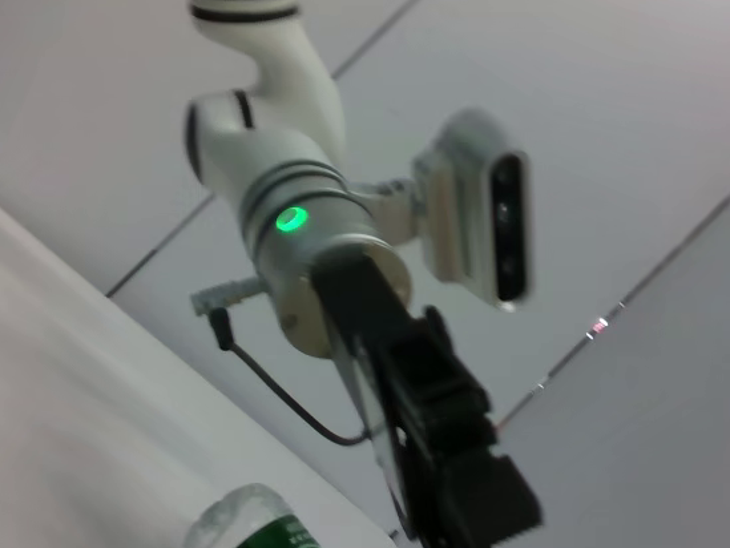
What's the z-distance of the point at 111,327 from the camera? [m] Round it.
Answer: About 0.70 m
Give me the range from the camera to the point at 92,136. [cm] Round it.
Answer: About 76 cm
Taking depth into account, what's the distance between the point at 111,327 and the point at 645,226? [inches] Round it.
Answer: About 23 in
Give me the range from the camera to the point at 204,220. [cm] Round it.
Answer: About 80 cm
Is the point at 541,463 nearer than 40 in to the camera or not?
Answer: Yes
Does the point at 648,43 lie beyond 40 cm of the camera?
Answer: Yes
